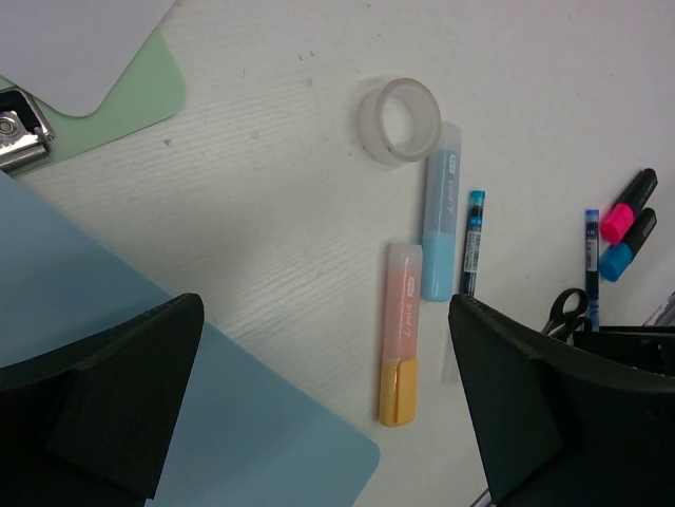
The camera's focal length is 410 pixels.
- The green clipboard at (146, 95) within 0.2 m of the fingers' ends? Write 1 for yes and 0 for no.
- 1
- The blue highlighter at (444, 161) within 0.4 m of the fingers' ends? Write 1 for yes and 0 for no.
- 1
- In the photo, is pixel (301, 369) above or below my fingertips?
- below
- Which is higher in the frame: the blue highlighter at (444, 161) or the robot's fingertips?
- the blue highlighter at (444, 161)
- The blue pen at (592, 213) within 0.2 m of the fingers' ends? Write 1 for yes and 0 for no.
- 0
